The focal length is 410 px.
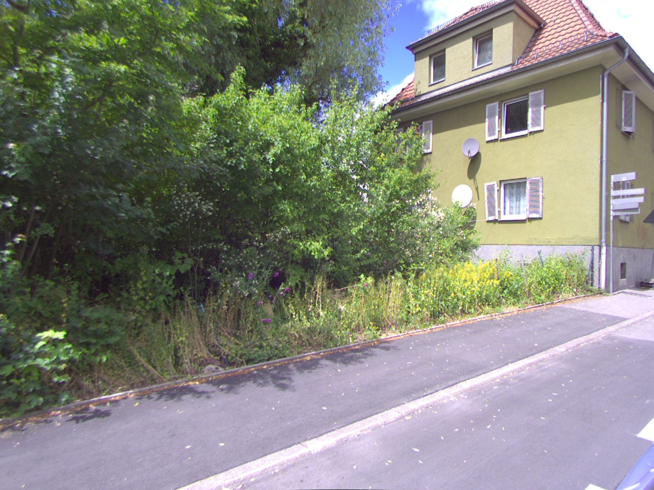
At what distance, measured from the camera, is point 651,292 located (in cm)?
1216

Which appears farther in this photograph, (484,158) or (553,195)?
(484,158)

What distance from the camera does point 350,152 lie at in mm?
6905

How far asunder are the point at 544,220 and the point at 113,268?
12.3m

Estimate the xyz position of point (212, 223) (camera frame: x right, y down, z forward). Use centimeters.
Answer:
(-186, -34, 666)

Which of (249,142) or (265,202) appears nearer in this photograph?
(249,142)

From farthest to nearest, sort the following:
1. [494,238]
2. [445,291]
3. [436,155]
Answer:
1. [436,155]
2. [494,238]
3. [445,291]

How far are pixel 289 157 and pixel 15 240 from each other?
3.81m

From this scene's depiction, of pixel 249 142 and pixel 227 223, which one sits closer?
pixel 249 142

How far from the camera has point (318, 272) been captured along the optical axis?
6.95m

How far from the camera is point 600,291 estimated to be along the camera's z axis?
11369 millimetres

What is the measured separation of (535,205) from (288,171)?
387 inches

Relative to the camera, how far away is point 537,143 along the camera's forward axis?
1294 centimetres

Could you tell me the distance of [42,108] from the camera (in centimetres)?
345

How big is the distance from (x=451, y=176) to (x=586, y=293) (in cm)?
652

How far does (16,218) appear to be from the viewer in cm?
436

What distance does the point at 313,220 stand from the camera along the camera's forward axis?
6.99m

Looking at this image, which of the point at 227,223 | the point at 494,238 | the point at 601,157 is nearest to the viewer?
the point at 227,223

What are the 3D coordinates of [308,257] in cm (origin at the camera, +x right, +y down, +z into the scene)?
(-32, 21, 702)

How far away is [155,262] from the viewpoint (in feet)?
19.0

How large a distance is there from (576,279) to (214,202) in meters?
9.94

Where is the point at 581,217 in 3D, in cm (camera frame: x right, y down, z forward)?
(764, -81, 1192)

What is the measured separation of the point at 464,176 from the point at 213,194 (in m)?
11.3
